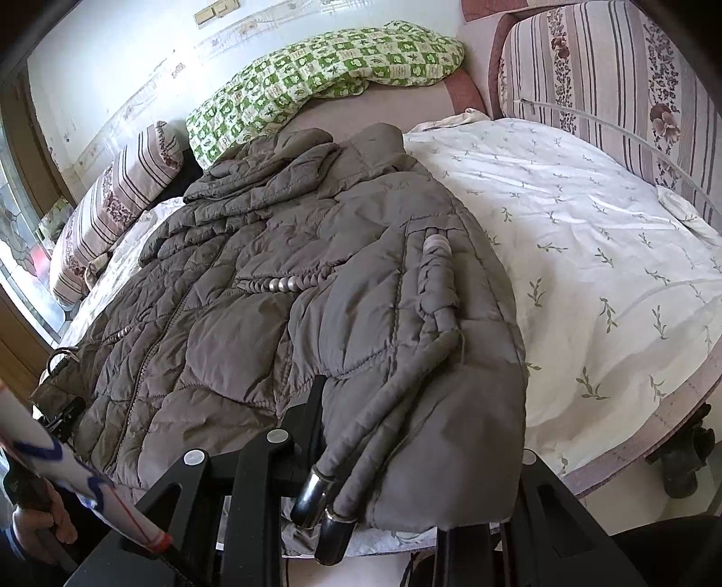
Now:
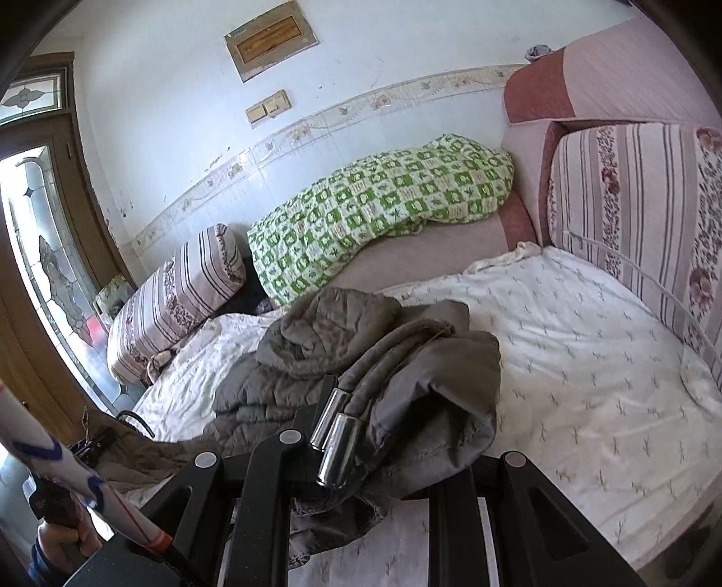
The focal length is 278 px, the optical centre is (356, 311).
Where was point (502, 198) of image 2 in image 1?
[448, 68]
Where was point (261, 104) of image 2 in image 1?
[210, 7]
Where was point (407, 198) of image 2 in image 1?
[346, 58]
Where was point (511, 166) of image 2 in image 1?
[461, 48]
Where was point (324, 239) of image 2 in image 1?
[259, 101]
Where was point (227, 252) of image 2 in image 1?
[164, 138]
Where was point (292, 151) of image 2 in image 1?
[237, 43]
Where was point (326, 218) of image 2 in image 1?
[263, 83]
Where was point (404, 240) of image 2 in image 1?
[344, 102]
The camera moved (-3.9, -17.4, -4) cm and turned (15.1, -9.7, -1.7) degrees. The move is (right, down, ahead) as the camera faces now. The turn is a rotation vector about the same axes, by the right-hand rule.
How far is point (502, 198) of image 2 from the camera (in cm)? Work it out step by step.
In image 1: (448, 68)
Lens distortion: too large to triangulate
Depth by eye ≈ 59.9 cm
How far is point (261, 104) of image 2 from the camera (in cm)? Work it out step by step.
In image 1: (210, 7)
Lens distortion: too large to triangulate
Depth by eye ≈ 77.4 cm
